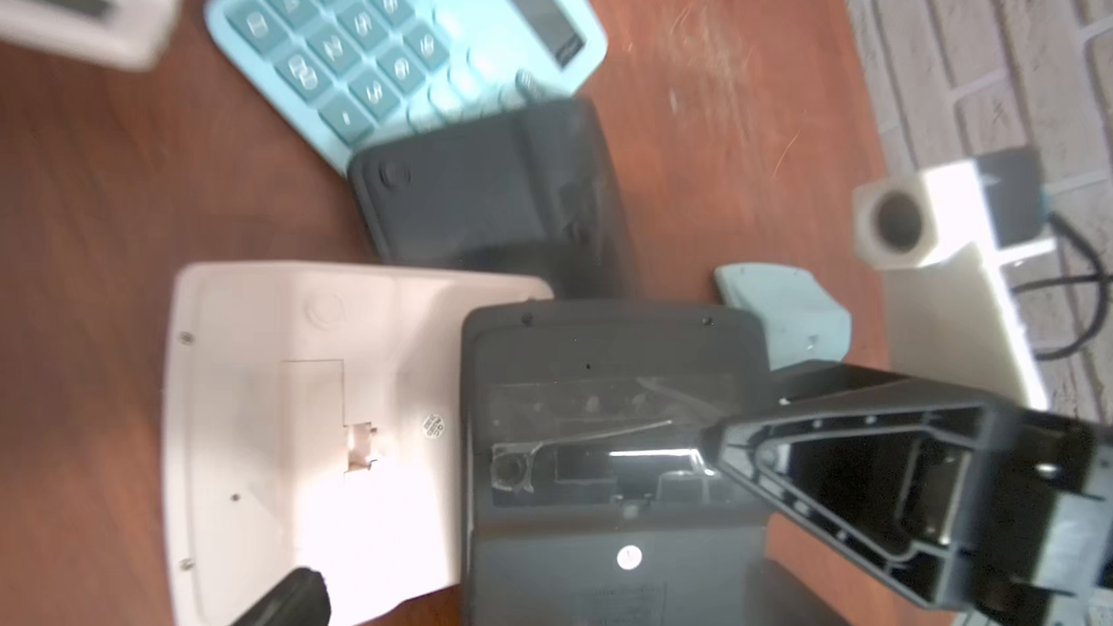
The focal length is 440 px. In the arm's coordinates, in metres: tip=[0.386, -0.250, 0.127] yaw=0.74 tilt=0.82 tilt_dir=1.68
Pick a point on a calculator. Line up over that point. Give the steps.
Calculator: pixel (388, 26)
Going straight down, the gripper lands at: (422, 506)
Gap right in the image: about -0.018 m
Gap up in the image: about 0.187 m
Image right, in the arm's axes = (cos(yaw), sin(yaw)) = (cos(0.74), sin(0.74)) = (0.738, 0.674)
Image up, in the arm's axes = (-sin(yaw), cos(yaw)) = (-0.674, 0.738)
Move = gap right * image right + gap up * image up = -0.018 * (0.738, 0.674) + 0.187 * (-0.674, 0.738) = (-0.139, 0.126) m
Target = tip + move = (0.386, -0.250) + (-0.139, 0.126) = (0.247, -0.124) m
Length of the move = sqrt((-0.139)^2 + 0.126^2) = 0.188 m
Lined up before the move (within 0.02 m)? 0.188 >= 0.02, so no
